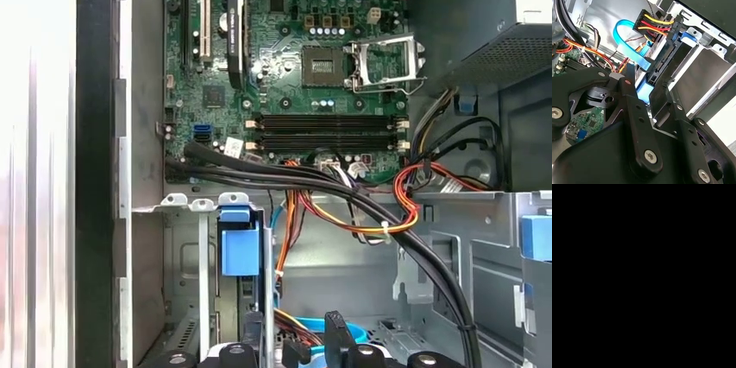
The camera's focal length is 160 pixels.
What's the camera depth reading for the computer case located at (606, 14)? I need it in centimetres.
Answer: 30.0
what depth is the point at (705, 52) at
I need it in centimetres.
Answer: 28.8
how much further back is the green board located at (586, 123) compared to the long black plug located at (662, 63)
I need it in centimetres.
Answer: 22.8
